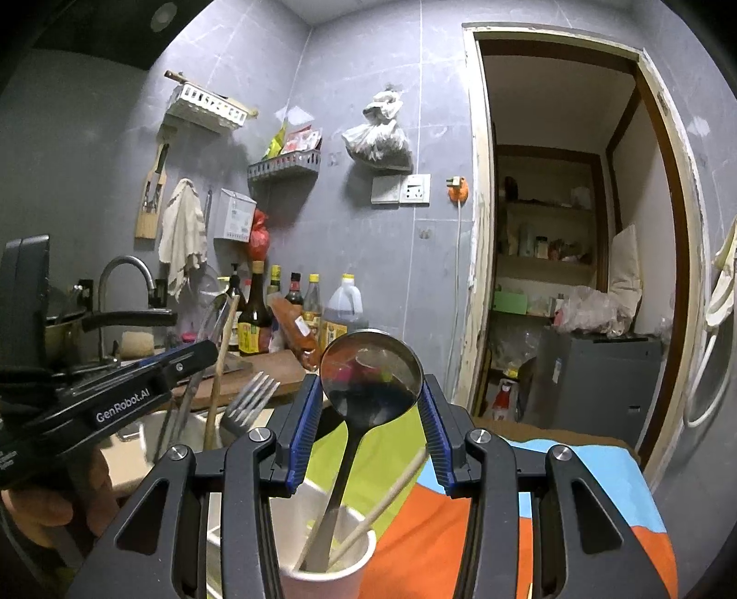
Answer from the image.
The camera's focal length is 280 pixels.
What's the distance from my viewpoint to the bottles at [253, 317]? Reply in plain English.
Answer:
The bottles at [253, 317] has a depth from the camera of 72.9 centimetres.
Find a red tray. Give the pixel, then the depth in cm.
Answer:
I can't find the red tray in this picture.
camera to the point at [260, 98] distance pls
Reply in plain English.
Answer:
From the lens, the point at [260, 98] is about 84.6 centimetres away.
